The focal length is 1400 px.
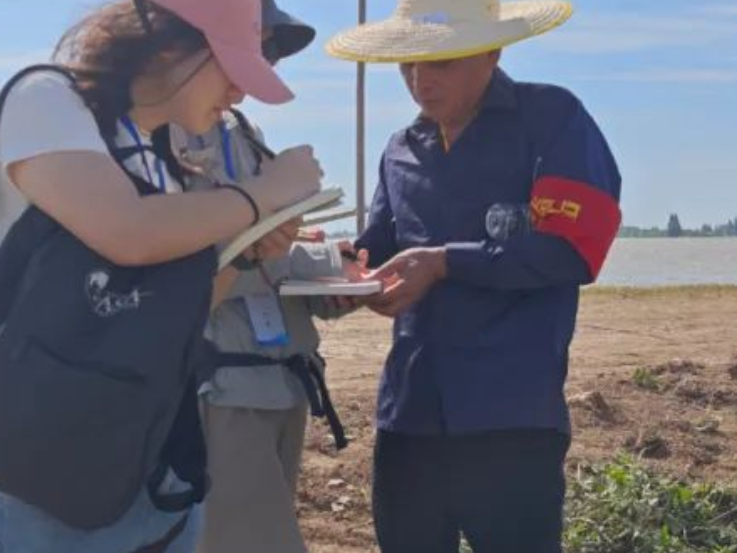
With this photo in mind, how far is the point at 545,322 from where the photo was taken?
3020 mm

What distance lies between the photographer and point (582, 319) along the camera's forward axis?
47.1 feet

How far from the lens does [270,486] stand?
2.72 m

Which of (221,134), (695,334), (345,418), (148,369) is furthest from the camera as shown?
(695,334)

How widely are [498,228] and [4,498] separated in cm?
130

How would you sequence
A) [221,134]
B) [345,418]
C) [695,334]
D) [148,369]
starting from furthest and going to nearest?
[695,334], [345,418], [221,134], [148,369]

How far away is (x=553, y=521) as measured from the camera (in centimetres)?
298

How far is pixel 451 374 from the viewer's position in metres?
3.01

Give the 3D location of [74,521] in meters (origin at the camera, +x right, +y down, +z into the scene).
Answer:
(-0.44, 0.37, 2.08)

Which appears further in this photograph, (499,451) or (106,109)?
(499,451)

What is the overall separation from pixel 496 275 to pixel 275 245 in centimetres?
64

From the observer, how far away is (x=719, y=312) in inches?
587

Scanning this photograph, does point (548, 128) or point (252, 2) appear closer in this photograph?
point (252, 2)

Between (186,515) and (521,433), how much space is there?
85 centimetres

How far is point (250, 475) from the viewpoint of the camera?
2.70 meters

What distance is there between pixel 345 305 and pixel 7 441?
3.28 ft

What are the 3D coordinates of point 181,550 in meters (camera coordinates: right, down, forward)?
(-0.33, 0.48, 2.42)

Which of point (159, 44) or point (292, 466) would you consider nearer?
point (159, 44)

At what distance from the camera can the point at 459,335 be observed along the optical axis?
304 centimetres

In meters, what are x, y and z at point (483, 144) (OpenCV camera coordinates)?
(0.25, -0.29, 3.12)

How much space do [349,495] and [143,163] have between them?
11.1ft

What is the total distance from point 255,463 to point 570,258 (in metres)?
0.78

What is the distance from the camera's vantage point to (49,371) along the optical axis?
2017 mm
